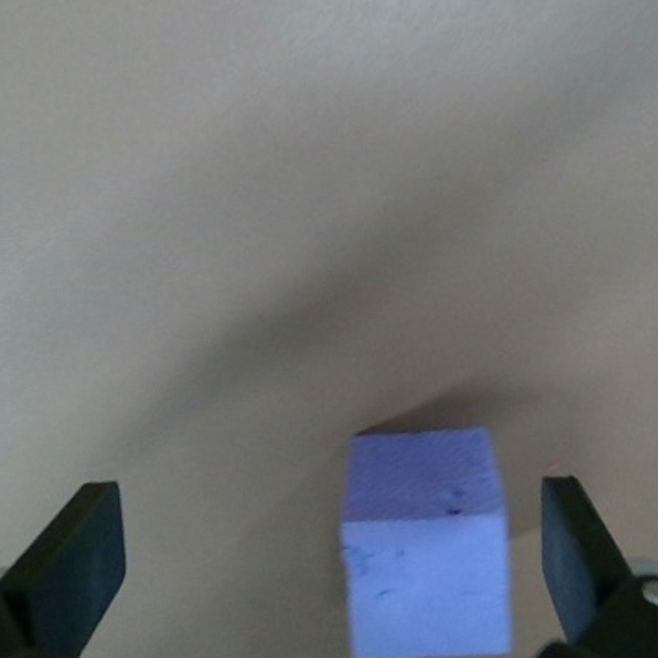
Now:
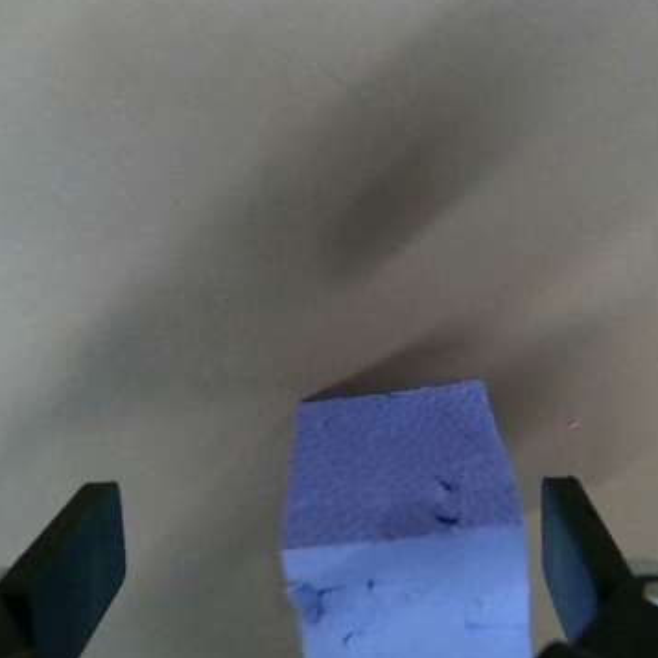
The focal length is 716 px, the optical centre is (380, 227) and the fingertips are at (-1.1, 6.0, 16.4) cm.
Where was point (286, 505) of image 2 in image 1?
[343, 498]
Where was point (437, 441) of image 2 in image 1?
[450, 464]
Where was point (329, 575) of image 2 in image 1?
[371, 544]
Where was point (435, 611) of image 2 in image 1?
[443, 578]
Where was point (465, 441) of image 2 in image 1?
[470, 465]
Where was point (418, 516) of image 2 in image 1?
[434, 507]
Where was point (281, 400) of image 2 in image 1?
[338, 434]
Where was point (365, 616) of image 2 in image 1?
[394, 578]
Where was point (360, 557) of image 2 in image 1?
[392, 532]
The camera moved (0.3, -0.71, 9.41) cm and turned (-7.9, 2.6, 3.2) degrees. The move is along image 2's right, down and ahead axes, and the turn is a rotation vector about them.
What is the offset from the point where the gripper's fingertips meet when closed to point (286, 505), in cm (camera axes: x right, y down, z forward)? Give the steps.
In image 1: (343, 498)
Lens distortion: small
Corrected for the turn = (343, 498) rotated by (7.9, -2.6, -3.2) degrees = (324, 393)
Parallax in y = 393 - 505 = -112 px
Pixels from centre = 393 - 227 = 166 px
Depth = (focal length * move down - pixels from centre * move ahead) / parallax = (716 * (-0.71) - 166 * 9.41) / (-112) = (-508.36 - 1562.06) / (-112) = -2070.42 / (-112) = 18.5 cm
Right of the camera = (x - centre x) * depth / focal length = (286 - 380) * 18.5 / 716 = -2.4 cm
Down from the camera = (y - centre y) * depth / focal length = (505 - 227) * 18.5 / 716 = 7.2 cm
From the fingertips = (right, down, depth) - fingertips = (-2.4, 7.2, 18.5) - (-1.1, 6.0, 16.4) = (-1.3, 1.2, 2.1) cm
Is that point where the fingertips would close? no
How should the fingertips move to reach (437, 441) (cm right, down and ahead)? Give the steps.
In image 1: (450, 464)
Lens distortion: small
Corrected for the turn = (450, 464) rotated by (7.9, -2.6, -3.2) degrees = (425, 355)
Parallax in y = 355 - 441 = -86 px
Pixels from centre = 355 - 227 = 128 px
Depth = (focal length * move down - pixels from centre * move ahead) / parallax = (716 * (-0.71) - 128 * 9.41) / (-86) = (-508.36 - 1204.48) / (-86) = -1712.84 / (-86) = 19.9 cm
Right of the camera = (x - centre x) * depth / focal length = (437 - 380) * 19.9 / 716 = 1.6 cm
Down from the camera = (y - centre y) * depth / focal length = (441 - 227) * 19.9 / 716 = 5.9 cm
From the fingertips = (right, down, depth) - fingertips = (1.6, 5.9, 19.9) - (-1.1, 6.0, 16.4) = (2.7, -0.1, 3.5) cm
Is that point where the fingertips would close? no
